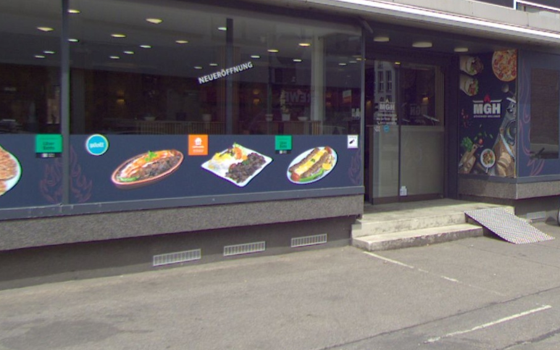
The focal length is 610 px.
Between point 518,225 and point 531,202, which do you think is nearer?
point 518,225

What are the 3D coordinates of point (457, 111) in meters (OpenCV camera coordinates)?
(2.92, -1.00, 9.76)

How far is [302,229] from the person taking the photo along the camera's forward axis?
23.6ft

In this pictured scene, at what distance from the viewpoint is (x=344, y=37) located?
8497 mm

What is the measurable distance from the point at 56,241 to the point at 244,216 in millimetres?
1771

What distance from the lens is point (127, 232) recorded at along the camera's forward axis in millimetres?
6116

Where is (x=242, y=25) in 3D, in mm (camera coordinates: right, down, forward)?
(-458, -1840, 7897)

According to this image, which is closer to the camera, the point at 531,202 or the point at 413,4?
the point at 413,4

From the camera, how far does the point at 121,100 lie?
15724 mm

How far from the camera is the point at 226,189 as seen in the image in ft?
21.6

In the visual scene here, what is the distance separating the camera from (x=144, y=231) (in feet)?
20.3

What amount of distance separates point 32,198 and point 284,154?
2.44 m

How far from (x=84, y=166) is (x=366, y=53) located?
3.34 m

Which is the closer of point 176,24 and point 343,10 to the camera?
point 343,10

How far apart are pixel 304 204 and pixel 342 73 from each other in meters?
8.88

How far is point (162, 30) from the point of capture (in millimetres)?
8601

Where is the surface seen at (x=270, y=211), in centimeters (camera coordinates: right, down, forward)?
(-9, 38, 677)

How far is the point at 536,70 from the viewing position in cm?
892

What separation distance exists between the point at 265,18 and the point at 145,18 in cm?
179

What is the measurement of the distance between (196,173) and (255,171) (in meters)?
0.66

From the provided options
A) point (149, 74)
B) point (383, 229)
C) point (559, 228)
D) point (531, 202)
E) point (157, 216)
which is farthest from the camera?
point (149, 74)

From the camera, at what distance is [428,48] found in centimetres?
919

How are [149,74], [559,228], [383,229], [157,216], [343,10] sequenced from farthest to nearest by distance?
[149,74]
[559,228]
[383,229]
[343,10]
[157,216]
